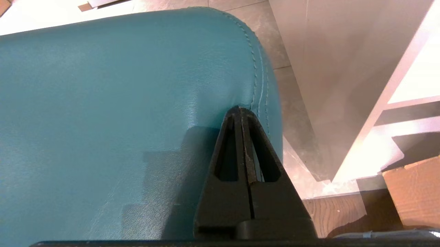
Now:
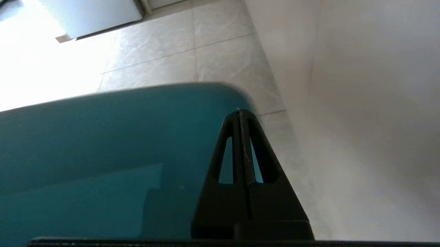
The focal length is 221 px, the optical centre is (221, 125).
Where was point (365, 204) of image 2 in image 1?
[349, 101]
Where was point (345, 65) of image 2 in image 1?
out of view
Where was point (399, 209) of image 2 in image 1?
[367, 80]
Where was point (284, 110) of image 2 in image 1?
[289, 66]
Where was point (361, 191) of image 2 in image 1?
[346, 92]
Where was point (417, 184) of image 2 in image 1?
[377, 48]
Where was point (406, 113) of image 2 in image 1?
out of view
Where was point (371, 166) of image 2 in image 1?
[352, 62]
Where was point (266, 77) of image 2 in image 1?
[275, 39]
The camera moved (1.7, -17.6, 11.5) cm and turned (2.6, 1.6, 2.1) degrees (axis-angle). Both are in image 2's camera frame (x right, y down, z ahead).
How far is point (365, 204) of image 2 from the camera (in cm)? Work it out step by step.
Match in image 1: (349, 101)
Lens distortion: small
With the camera's turn undone = (349, 101) rotated by (-2.6, -1.6, -2.1) degrees = (340, 107)
Shift in y = 107 − 204 = -97 px
Pixels from centre = 107 − 125 = -18 px
Depth = (focal length × move down − pixels from centre × move ahead) / shift = (221 × (-17.6) − (-18) × 11.5) / (-97) = (-3889.6 − (-207)) / (-97) = -3682.6 / (-97) = 38.0 cm
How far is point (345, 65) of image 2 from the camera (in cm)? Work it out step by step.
Match in image 1: out of view, so can't triangulate
Depth ≈ 34.2 cm
